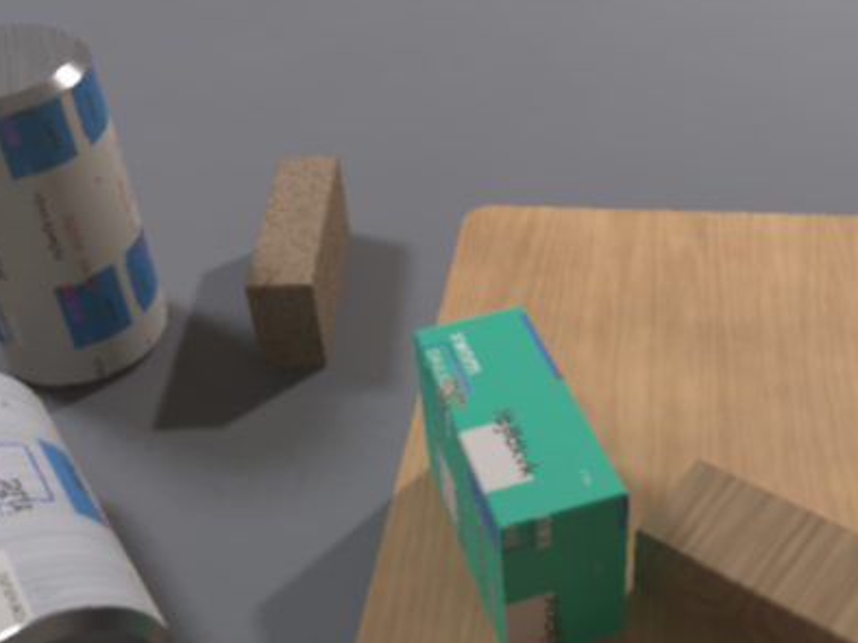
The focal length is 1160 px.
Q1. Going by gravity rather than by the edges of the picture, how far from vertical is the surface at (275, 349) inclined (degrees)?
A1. 0

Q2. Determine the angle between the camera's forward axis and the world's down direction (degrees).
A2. 51

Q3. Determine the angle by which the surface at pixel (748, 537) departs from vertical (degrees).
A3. 90

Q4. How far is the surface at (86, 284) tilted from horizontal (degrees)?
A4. 90

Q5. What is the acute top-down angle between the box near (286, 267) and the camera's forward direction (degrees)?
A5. 7

